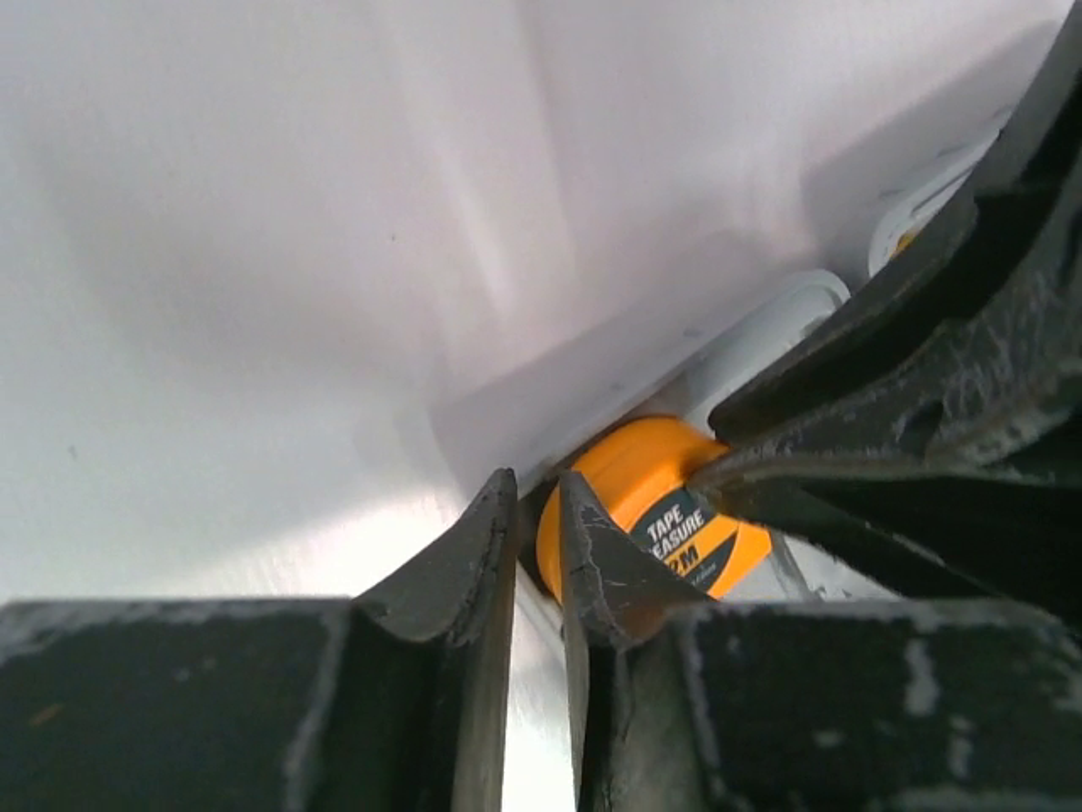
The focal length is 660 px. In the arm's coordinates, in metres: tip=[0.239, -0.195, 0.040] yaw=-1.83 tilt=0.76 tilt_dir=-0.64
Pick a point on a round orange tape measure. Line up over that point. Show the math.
Round orange tape measure: pixel (636, 469)
Spot straight below the gripper: (500, 457)
Gap right in the picture: about 0.024 m
Gap up in the picture: about 0.003 m
Picture right, in the arm's axes = (cos(yaw), sin(yaw)) = (cos(-1.83), sin(-1.83)) = (-0.256, -0.967)
Picture up, in the arm's axes = (-sin(yaw), cos(yaw)) = (0.967, -0.256)
Move = gap right * picture right + gap up * picture up = 0.024 * (-0.256, -0.967) + 0.003 * (0.967, -0.256) = (-0.003, -0.024) m
Goal = tip + move = (0.239, -0.195) + (-0.003, -0.024) = (0.236, -0.219) m
Distance to move = sqrt((-0.003)^2 + (-0.024)^2) = 0.024 m
Lined up before the move (within 0.02 m)? 0.024 >= 0.02, so no
